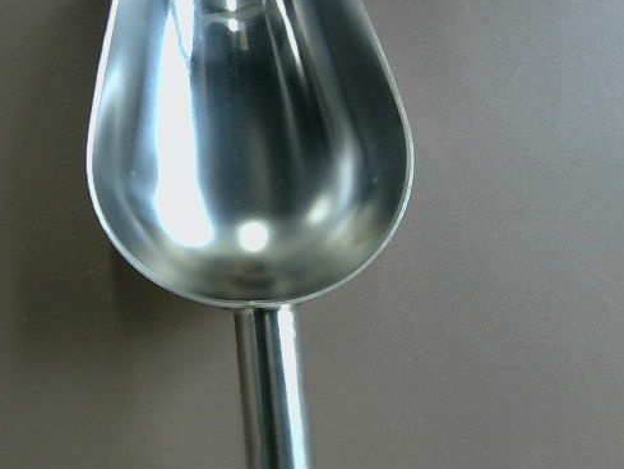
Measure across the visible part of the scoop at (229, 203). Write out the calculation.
Actual size ≈ 9.0 cm
Opposite edges: (96, 211), (409, 193)
Size in pixels = sqrt((409 - 96)^2 + (211 - 193)^2) = 314 px
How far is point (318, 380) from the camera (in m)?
0.208
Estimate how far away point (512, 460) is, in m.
0.206
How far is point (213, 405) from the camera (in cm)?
20.6
